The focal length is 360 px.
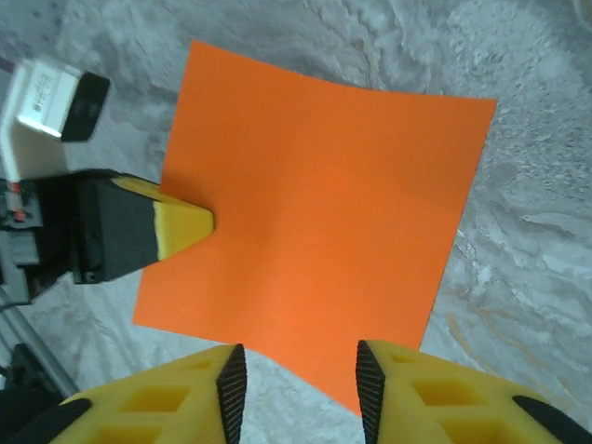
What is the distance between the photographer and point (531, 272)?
0.560 ft

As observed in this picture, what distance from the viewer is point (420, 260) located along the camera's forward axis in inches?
7.86

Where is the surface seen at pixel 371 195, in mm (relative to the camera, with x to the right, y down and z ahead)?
(45, -16, 218)

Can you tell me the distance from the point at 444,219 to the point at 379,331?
73 mm

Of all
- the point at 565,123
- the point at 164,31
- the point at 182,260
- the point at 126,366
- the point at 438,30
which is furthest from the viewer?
the point at 164,31

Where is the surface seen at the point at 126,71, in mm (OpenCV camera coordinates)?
(-192, -170, 408)

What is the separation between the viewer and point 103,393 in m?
0.067

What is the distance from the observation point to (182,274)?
0.242 meters

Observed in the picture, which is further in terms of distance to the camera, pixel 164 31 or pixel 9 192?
pixel 164 31

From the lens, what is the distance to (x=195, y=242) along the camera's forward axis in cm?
23.9

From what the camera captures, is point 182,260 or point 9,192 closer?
point 9,192

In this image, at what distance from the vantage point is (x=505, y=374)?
0.172m

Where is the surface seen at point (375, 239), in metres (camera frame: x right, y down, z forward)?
(0.047, 0.010, 0.214)

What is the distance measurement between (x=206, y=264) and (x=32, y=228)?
98mm

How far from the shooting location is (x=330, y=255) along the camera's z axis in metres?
0.228

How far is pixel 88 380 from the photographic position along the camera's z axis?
383mm

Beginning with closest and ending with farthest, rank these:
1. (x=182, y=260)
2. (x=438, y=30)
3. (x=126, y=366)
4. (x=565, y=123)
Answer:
(x=565, y=123) → (x=438, y=30) → (x=182, y=260) → (x=126, y=366)

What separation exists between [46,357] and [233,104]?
0.411 metres

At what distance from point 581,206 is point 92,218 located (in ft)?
0.825

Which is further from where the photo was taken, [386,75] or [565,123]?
[386,75]

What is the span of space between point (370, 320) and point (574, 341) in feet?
0.314

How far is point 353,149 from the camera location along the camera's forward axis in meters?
0.227

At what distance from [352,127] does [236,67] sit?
82 mm
